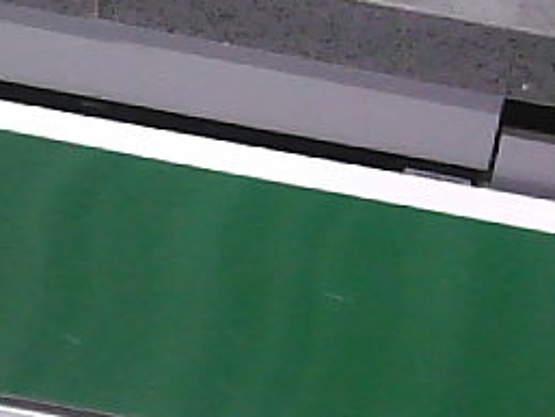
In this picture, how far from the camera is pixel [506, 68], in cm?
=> Approximately 55.5cm
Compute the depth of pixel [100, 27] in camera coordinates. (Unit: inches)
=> Approximately 23.8in
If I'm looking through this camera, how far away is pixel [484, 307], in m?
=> Approximately 0.349m
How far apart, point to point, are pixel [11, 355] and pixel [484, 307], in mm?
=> Approximately 148mm
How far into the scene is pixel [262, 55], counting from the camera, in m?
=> Approximately 0.597m
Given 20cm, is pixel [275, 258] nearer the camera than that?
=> No
